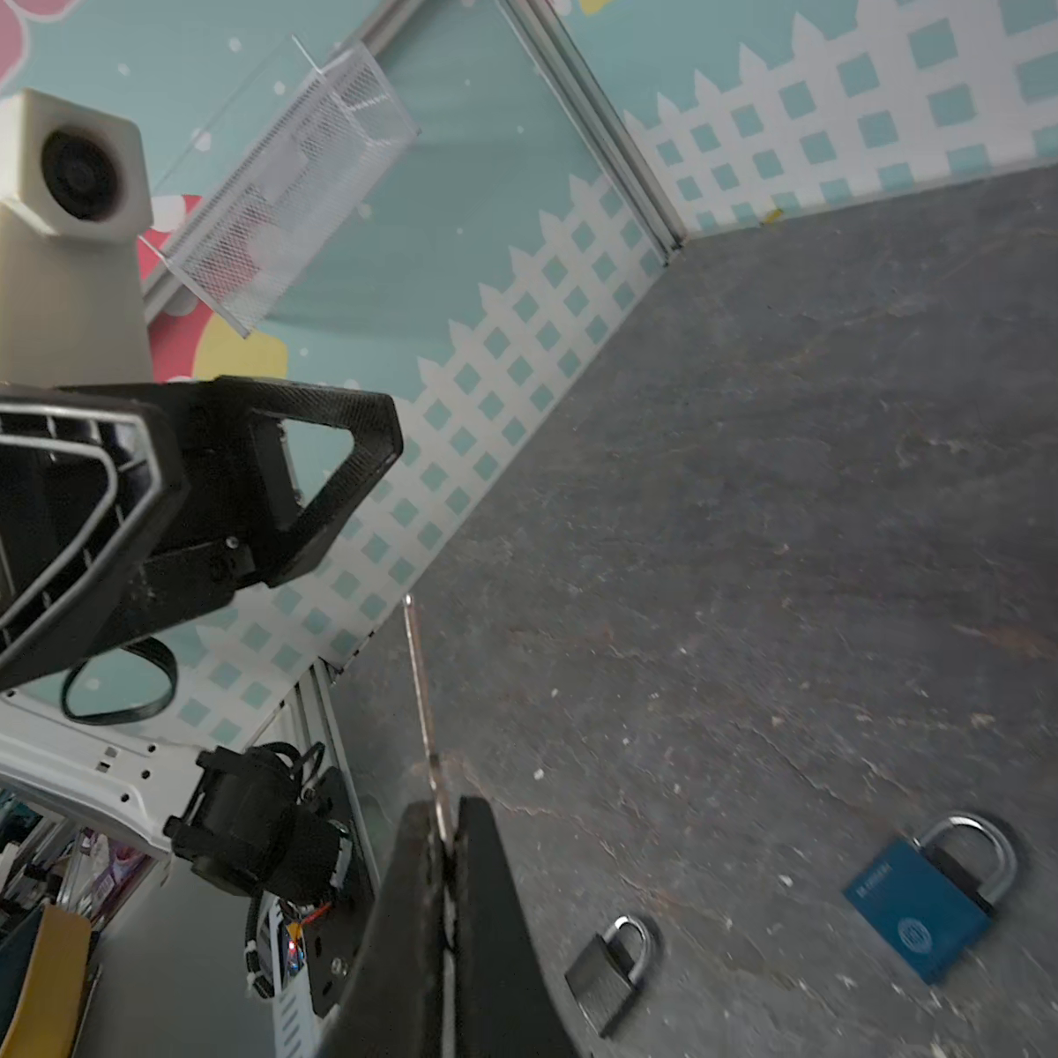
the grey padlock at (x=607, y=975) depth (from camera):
306 mm
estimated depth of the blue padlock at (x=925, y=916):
236 mm
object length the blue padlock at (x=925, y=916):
64 mm
